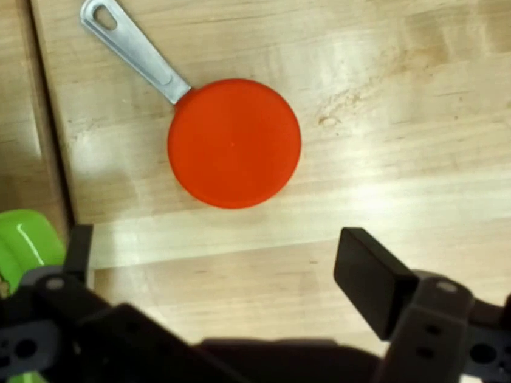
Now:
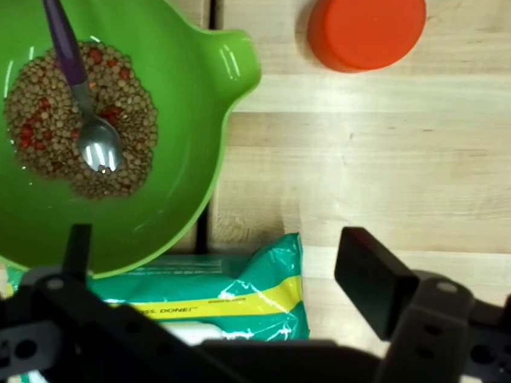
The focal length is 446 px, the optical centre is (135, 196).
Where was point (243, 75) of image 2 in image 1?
[44, 262]
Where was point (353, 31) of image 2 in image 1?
[206, 165]
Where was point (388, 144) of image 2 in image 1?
[316, 283]
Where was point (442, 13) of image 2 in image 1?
[337, 111]
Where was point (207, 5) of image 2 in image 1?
[48, 146]
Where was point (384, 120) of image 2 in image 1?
[301, 253]
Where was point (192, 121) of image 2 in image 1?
hidden
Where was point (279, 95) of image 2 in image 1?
[158, 240]
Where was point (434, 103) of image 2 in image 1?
[362, 222]
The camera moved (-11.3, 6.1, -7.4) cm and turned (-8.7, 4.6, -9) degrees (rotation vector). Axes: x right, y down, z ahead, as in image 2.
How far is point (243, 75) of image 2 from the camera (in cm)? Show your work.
In image 1: (44, 262)
Lens distortion: small
Without the rotation = (44, 262) rotated by (8.7, -4.6, 9) degrees = (3, 177)
Disparity in x = 3 - 243 = -240 px
Pixels from centre = 3 - 135 = -132 px
Depth = (focal length × move right - pixels from centre × move ahead) / disparity = (446 × (-11.3) - (-132) × (-7.4)) / (-240) = (-5039.8 - 976.8) / (-240) = -6016.6 / (-240) = 25.1 cm
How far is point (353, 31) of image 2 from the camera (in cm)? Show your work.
In image 1: (206, 165)
Lens distortion: small
Without the rotation = (206, 165) rotated by (8.7, -4.6, 9) degrees = (180, 106)
Disparity in x = 180 - 353 = -173 px
Pixels from centre = 180 - 135 = 45 px
Depth = (focal length × move right - pixels from centre × move ahead) / disparity = (446 × (-11.3) - 45 × (-7.4)) / (-173) = (-5039.8 - (-333)) / (-173) = -4706.8 / (-173) = 27.2 cm
